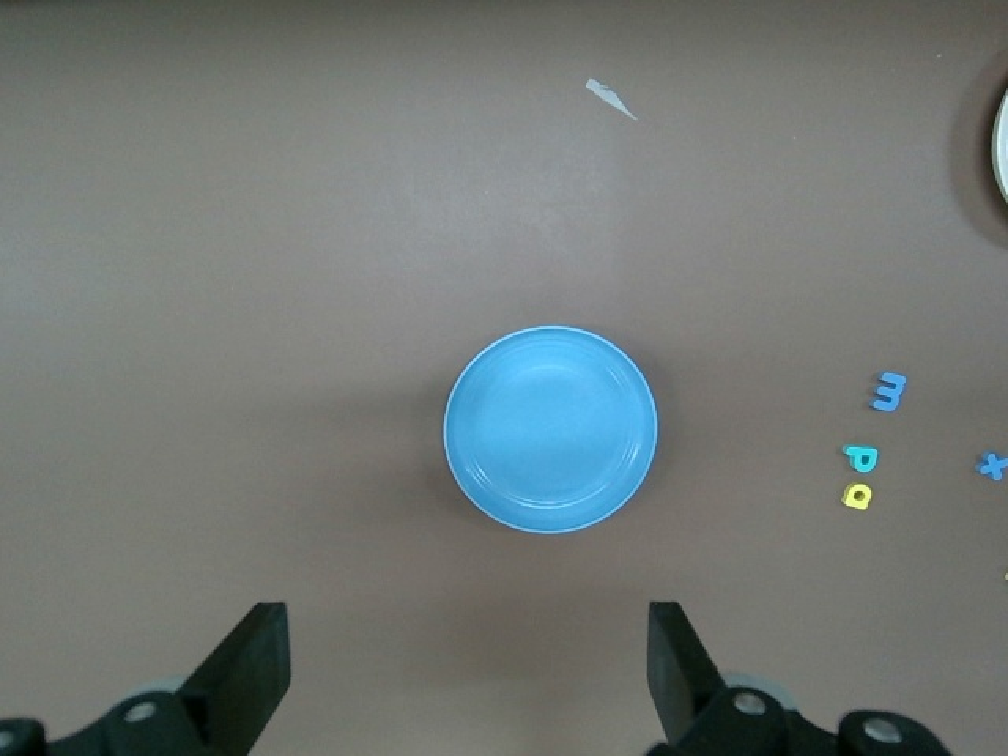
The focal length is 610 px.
Input: how far away is the small white scrap at (607,95) from the blue plate at (552,416)
Report lengths in cm.
Output: 29.3 cm.
Input: check: width of the blue plate at (552,416) < 15 cm? True or false?
Output: False.
